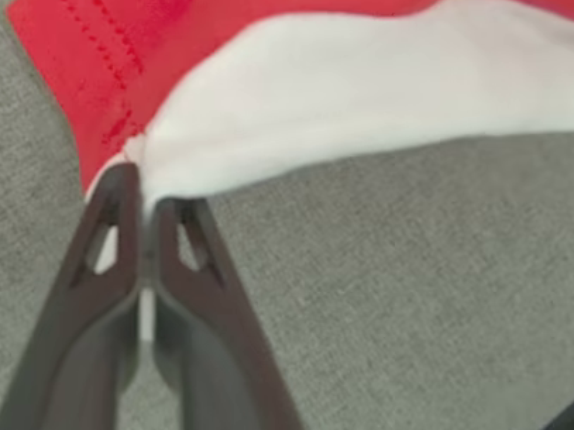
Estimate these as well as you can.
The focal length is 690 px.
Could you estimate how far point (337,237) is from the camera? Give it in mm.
It's 158 mm away.
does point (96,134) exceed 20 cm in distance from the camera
no
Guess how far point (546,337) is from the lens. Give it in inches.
Close to 7.4 in.
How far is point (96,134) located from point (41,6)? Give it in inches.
Roughly 1.1 in.
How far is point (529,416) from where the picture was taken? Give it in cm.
Point (529,416) sits about 18.7 cm away.
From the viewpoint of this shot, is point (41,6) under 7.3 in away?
yes
